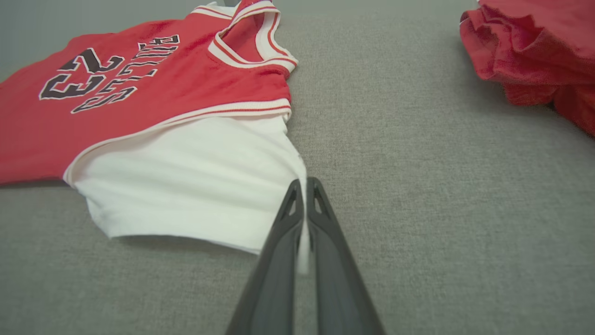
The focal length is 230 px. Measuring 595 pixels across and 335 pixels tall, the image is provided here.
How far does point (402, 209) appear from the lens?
134mm

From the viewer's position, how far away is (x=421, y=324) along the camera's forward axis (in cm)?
10.4

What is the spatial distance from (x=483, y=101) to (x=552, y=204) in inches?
3.57

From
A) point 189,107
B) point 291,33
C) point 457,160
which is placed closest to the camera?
point 457,160

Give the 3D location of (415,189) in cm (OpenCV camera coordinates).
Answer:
(7.3, 1.5, 14.0)

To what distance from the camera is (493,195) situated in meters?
0.132

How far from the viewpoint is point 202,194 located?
141 mm

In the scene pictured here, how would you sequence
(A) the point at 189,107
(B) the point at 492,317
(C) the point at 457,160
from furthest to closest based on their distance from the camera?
1. (A) the point at 189,107
2. (C) the point at 457,160
3. (B) the point at 492,317

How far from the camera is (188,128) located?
16.4 centimetres

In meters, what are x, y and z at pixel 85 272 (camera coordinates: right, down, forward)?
(-0.129, 0.066, 0.136)

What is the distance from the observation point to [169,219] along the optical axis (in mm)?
136

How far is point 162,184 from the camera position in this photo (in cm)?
14.6

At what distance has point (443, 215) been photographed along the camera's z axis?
0.425ft

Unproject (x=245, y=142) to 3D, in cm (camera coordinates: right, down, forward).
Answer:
(-3.3, -1.5, 15.2)

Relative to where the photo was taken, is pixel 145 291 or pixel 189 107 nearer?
pixel 145 291

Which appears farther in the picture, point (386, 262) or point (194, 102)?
point (194, 102)

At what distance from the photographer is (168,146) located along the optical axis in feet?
0.519

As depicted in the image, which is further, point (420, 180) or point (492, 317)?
point (420, 180)

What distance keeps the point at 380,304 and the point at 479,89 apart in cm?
18.7

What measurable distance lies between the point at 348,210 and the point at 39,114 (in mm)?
305

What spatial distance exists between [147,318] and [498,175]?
0.220 metres

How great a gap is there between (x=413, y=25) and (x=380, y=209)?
0.832ft

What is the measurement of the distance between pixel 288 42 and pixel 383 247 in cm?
24.5
